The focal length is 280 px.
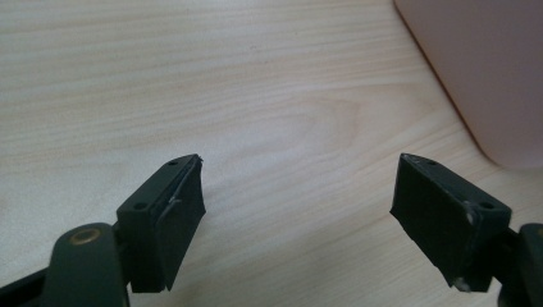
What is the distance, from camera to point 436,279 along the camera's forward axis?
5.54 inches

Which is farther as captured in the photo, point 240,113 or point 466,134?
point 466,134

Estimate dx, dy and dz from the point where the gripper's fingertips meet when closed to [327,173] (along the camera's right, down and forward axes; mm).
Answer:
(19, 3, 31)

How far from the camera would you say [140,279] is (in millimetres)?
69

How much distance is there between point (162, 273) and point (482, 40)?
0.620 feet

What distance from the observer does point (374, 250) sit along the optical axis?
0.138 metres

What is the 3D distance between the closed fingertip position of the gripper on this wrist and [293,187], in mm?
26

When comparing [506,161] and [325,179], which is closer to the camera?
[325,179]

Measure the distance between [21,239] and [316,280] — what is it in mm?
122

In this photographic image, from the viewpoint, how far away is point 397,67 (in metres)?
0.178

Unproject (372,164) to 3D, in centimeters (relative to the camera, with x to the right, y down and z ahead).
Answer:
(5.5, 0.6, 15.2)

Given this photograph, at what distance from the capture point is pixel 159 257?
0.220 feet

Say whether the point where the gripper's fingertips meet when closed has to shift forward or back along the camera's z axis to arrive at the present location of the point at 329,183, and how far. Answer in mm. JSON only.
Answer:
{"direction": "forward", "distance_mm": 30}

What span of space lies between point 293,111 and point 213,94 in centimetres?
4.3

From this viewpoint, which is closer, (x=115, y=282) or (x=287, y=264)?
(x=115, y=282)

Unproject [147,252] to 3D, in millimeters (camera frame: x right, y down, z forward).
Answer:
(-30, 24, 67)

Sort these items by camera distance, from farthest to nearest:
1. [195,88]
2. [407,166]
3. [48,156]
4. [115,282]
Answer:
[195,88] > [48,156] > [407,166] > [115,282]

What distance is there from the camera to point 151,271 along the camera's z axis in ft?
0.223

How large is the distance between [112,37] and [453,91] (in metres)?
0.200

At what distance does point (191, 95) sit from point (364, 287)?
126 mm

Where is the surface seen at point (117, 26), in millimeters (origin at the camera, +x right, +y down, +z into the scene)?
(-79, -66, 141)

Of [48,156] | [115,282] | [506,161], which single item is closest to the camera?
[115,282]

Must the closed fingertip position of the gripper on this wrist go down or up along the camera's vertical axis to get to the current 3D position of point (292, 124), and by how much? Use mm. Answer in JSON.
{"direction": "up", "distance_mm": 23}

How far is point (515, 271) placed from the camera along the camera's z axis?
0.061m

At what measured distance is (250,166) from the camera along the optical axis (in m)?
0.136

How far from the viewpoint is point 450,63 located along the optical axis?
0.171 meters
